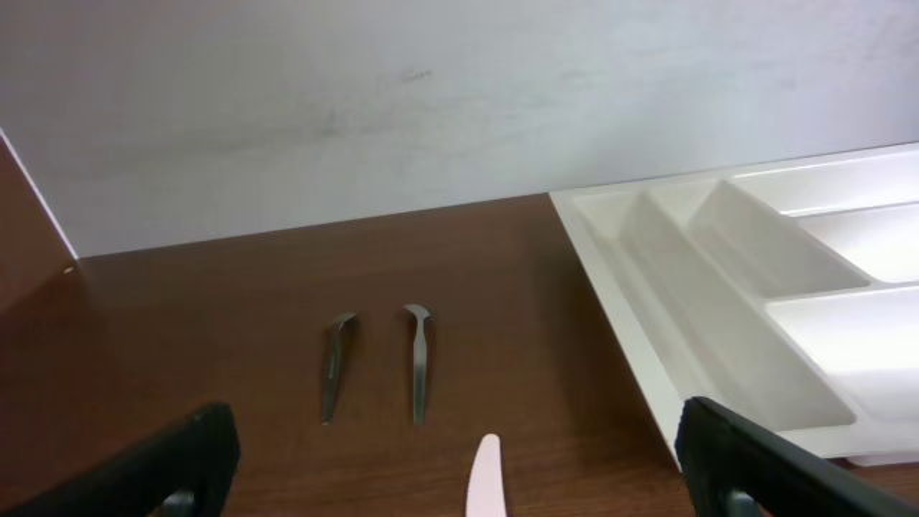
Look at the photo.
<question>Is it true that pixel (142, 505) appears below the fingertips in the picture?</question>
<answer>Yes.</answer>
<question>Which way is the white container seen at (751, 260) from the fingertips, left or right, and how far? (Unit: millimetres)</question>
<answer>Right 257 millimetres.</answer>
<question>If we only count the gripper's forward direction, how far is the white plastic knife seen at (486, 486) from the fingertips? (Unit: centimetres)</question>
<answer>11 centimetres.</answer>
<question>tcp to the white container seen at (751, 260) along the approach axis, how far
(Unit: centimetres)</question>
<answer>30 centimetres.</answer>
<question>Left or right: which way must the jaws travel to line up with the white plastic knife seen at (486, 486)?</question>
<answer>Right.</answer>
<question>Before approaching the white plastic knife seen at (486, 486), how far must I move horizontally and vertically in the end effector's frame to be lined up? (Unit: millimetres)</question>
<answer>Right 15 millimetres / down 162 millimetres.</answer>
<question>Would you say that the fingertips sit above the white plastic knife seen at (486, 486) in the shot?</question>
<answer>Yes.</answer>
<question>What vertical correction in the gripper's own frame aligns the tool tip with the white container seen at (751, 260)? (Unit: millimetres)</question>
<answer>Down 109 millimetres.</answer>
